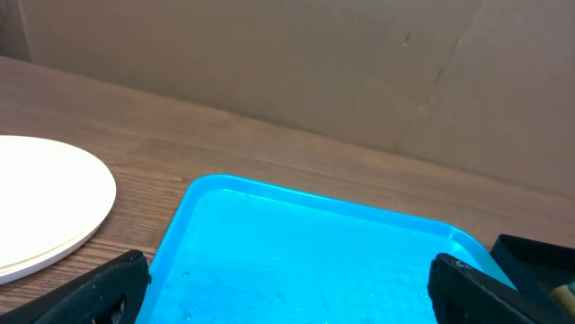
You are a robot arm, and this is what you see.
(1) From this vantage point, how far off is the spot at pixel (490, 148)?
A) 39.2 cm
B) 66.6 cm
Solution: B
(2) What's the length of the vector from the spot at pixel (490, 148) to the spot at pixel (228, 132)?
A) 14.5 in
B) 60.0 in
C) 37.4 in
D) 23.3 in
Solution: D
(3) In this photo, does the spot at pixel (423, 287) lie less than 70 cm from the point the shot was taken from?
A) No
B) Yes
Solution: B
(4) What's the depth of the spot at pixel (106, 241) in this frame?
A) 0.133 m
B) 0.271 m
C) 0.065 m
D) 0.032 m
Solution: B
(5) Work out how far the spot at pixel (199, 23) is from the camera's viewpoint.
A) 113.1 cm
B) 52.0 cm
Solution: B
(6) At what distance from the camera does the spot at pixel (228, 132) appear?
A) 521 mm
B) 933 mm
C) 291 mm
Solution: A
